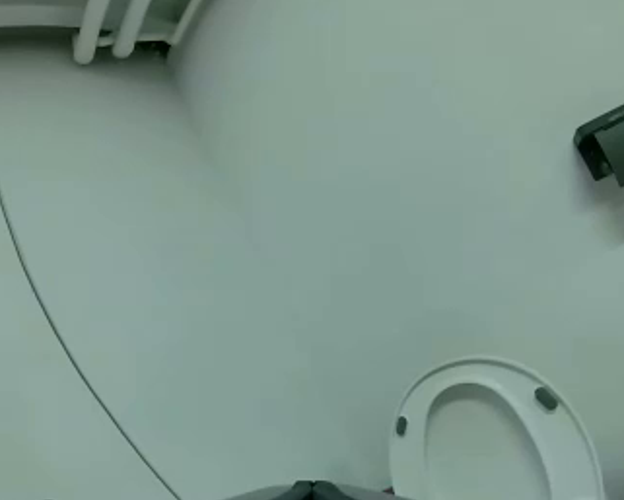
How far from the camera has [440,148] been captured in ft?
2.43

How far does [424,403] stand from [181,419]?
66.0cm

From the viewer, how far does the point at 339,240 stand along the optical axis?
3.196 ft

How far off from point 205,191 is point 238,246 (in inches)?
11.29

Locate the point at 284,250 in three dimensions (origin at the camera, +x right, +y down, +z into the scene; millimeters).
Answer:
(-103, -2, 1139)

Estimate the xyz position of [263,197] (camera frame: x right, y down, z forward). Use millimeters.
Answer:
(-188, -209, 1182)

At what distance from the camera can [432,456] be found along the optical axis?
437 millimetres

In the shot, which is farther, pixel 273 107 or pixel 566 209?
pixel 273 107

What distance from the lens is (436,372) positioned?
18.40 inches

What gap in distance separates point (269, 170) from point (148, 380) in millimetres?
842

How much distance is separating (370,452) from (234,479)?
22.24 inches

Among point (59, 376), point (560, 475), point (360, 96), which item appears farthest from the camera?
point (360, 96)

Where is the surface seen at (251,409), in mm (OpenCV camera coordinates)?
(-202, 511, 847)

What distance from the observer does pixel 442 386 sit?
1.492ft

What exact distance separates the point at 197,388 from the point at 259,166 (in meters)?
0.85

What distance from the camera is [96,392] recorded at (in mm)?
597

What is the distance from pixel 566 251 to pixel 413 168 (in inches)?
16.94

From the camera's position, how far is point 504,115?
2.066 feet

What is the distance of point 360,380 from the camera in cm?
96.5

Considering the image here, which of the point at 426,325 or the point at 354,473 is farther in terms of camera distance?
the point at 354,473

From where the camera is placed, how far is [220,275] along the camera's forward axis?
1.07m

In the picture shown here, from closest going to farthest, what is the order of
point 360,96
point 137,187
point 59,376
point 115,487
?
point 115,487 → point 59,376 → point 360,96 → point 137,187

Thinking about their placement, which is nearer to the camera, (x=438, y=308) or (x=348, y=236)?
(x=438, y=308)
